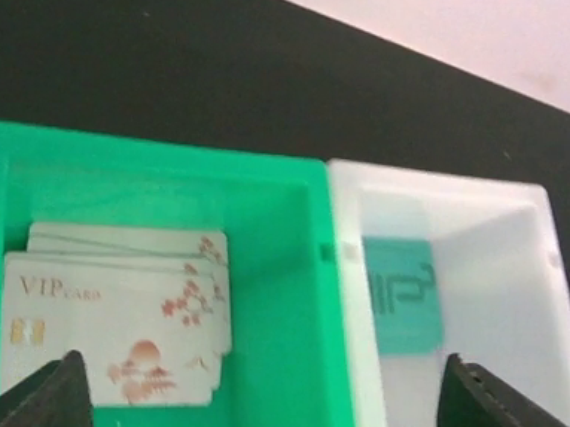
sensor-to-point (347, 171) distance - 22.0 cm
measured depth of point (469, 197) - 25.1 cm
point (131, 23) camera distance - 28.4 cm
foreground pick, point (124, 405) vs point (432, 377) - point (124, 405)
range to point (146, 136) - 27.2 cm
